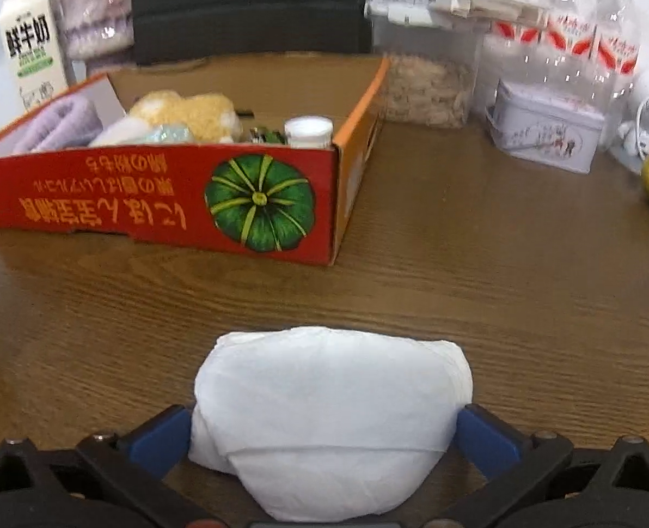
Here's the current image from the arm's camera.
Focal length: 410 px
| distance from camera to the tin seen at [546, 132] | 32 centimeters |
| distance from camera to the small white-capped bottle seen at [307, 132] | 33 centimeters |
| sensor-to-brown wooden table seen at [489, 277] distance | 22 centimeters |
